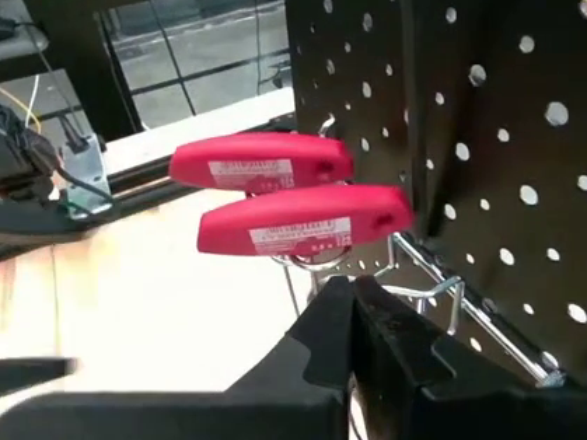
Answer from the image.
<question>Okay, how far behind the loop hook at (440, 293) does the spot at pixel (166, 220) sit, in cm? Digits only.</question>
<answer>40.8</answer>
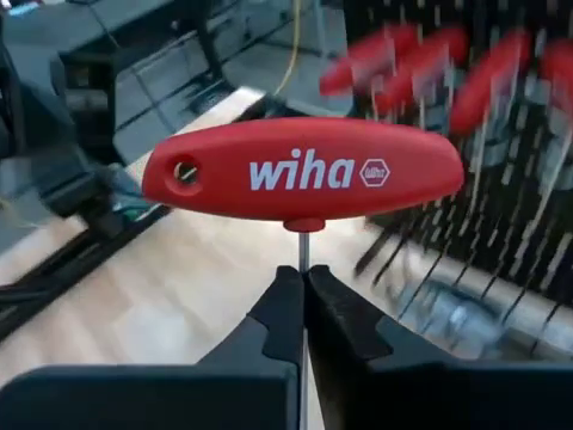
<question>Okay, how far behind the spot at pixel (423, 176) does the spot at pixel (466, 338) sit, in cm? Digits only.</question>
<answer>26.1</answer>
